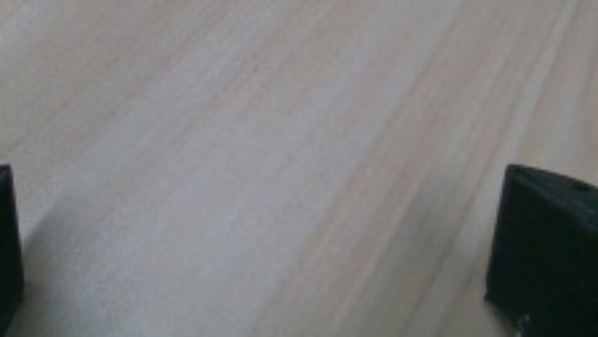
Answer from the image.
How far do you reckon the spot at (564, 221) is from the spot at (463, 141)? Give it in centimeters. Approximately 4.5cm.
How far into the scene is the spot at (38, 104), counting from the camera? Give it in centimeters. Roughly 11.1cm.
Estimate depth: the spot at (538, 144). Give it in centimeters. I'd estimate 12.6cm.
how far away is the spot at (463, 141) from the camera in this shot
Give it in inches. It's roughly 4.8in from the lens.
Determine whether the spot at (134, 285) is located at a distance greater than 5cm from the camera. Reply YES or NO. YES
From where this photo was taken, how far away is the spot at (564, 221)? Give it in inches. That's 3.1in.
